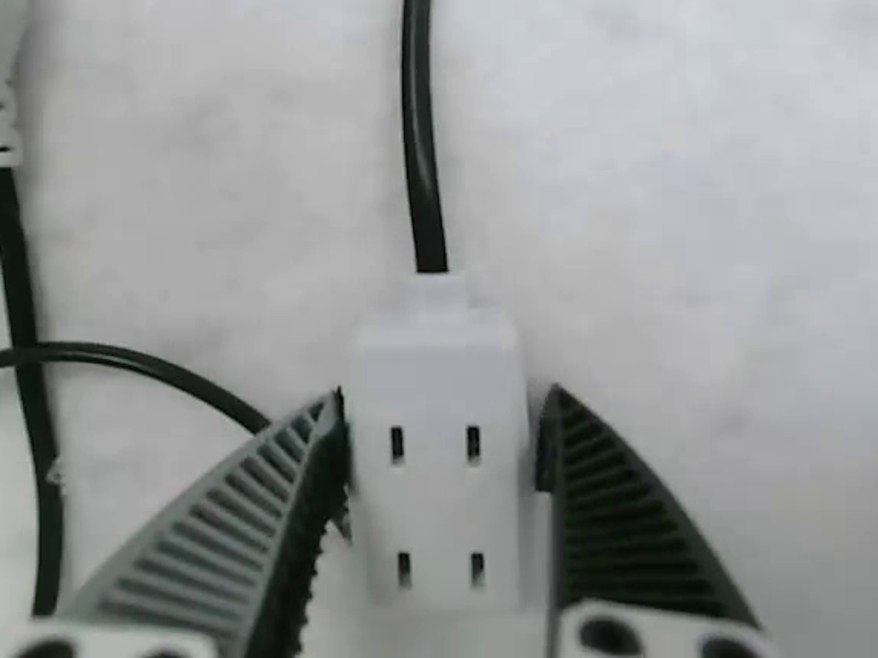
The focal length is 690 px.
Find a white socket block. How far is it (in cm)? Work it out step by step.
Location: (433, 390)
Edges: (433, 275), (441, 609)
Size in pixels = √((441 − 433)² + (609 − 275)²) = 334 px
Actual size ≈ 5.7 cm
Depth = focal length × actual size ÷ size in pixels = 690 × 5.7 ÷ 334 = 11.8 cm
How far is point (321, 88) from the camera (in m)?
0.12
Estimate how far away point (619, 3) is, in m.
0.11
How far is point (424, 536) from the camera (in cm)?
11.6
